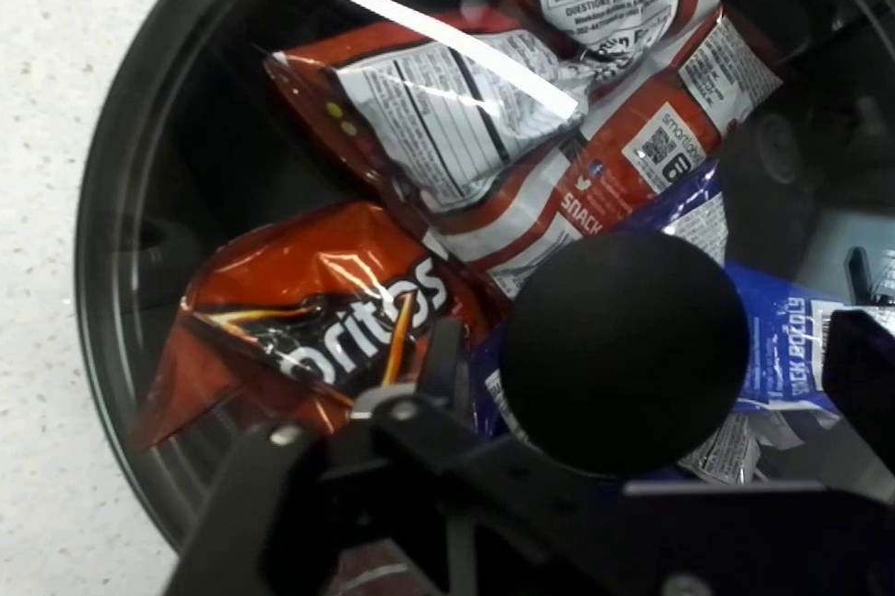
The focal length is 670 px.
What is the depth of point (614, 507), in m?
0.083
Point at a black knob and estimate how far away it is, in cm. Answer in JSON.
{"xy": [625, 356], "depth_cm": 14.6}
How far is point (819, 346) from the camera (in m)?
0.235
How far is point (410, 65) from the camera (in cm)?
18.7
